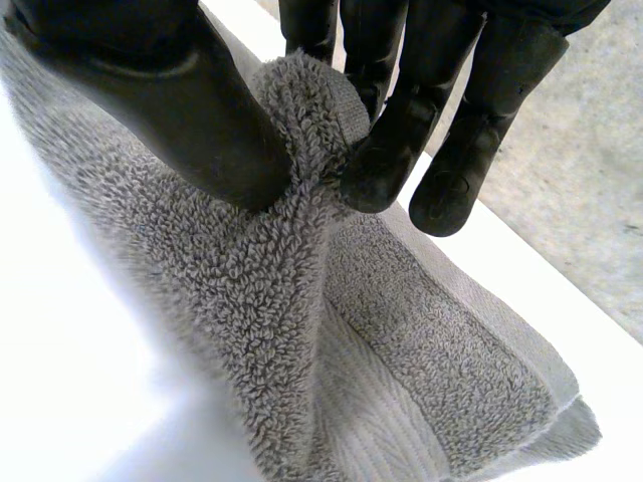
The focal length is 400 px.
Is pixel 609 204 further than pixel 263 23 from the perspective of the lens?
No

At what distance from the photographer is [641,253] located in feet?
1.72

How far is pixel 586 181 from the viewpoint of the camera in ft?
1.79

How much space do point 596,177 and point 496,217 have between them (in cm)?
14.0

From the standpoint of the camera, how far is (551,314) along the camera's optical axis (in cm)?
46.6

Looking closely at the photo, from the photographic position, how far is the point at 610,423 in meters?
0.37

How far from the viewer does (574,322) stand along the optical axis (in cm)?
48.4

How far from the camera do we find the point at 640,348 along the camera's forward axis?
53.4cm

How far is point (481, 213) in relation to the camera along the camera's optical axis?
1.963 ft

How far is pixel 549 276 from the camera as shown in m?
0.55

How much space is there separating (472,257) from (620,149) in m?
0.26

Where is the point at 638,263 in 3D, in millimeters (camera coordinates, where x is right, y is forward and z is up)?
(432, 529, -35)

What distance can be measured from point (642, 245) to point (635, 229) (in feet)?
0.08

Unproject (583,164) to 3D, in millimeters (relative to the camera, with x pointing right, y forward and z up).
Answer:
(369, 545, 102)

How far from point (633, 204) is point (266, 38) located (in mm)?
612

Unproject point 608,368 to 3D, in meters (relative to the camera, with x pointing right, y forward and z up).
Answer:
(0.328, 0.443, -0.147)

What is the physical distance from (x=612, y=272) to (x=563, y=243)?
0.235ft

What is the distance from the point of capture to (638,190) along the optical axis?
1.686ft

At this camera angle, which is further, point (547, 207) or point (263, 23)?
point (263, 23)

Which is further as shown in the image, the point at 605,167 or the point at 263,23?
the point at 263,23

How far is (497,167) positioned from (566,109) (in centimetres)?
11.6
